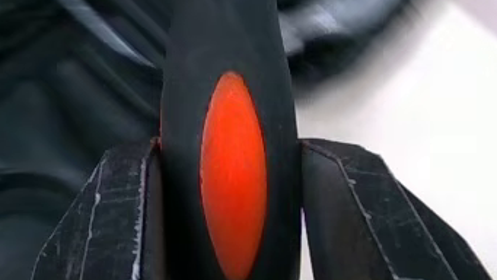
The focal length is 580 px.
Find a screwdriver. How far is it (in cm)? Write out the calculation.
Location: (231, 150)
Edges: (165, 73), (288, 67)
Size in pixels = sqrt((288 - 165)^2 + (73 - 67)^2) = 123 px
Physical size: about 2.3 cm
Depth = focal length * physical size / size in pixels = 580 * 2.3 / 123 = 10.8 cm
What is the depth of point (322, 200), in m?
0.096
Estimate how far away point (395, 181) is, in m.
0.082
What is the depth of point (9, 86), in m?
0.218
